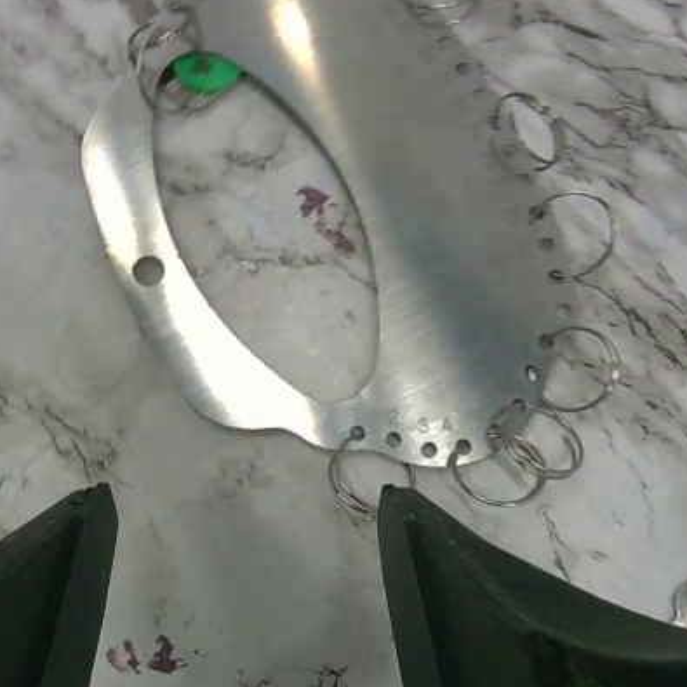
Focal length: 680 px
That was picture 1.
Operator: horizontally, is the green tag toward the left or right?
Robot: Left.
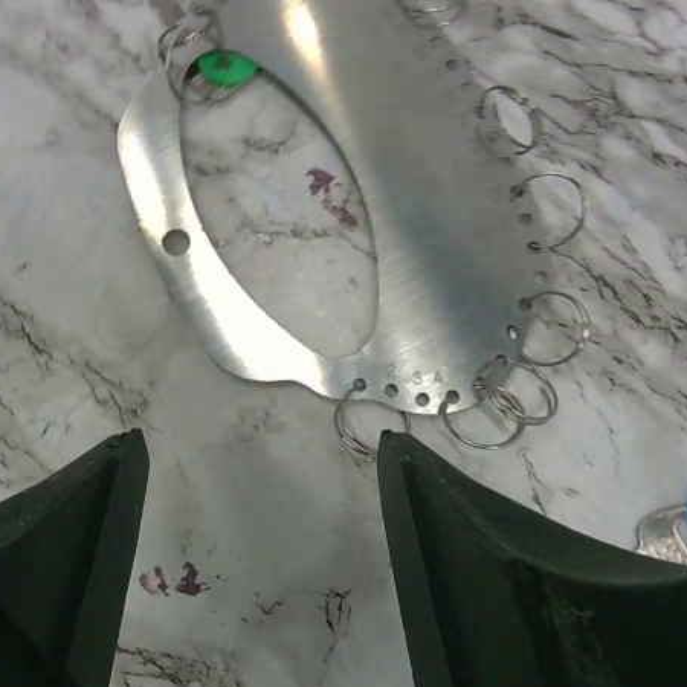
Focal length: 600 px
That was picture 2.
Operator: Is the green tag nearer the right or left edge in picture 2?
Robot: Left.
